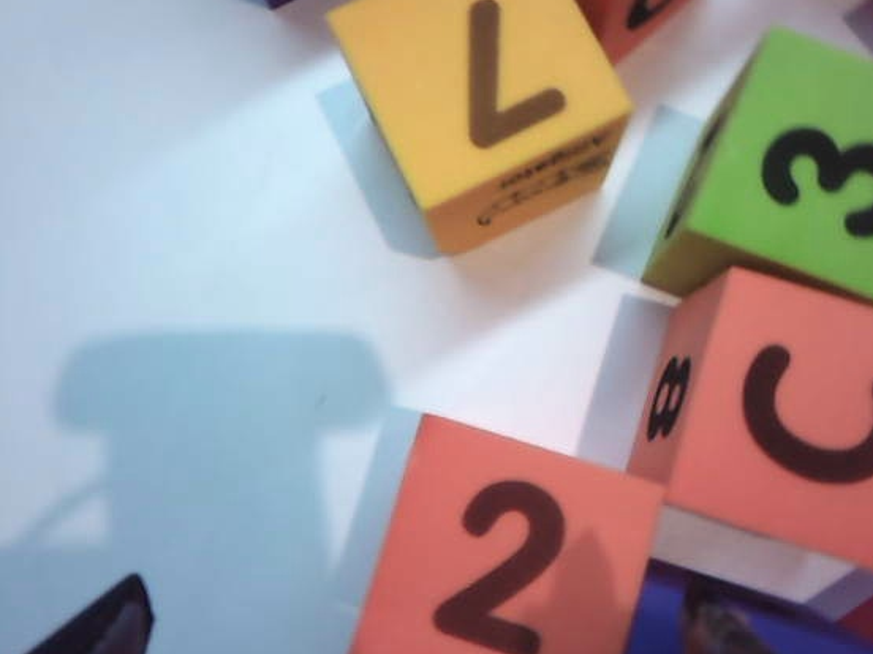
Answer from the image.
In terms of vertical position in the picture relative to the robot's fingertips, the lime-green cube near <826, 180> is further up.
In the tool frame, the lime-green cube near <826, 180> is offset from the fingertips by 7.9 cm to the right, 3.2 cm up and 7.9 cm forward.
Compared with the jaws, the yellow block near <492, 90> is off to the right.
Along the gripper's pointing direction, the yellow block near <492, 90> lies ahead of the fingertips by 9.3 cm.
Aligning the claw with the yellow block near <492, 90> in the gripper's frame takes 1.1 cm to the right and 4.7 cm up.
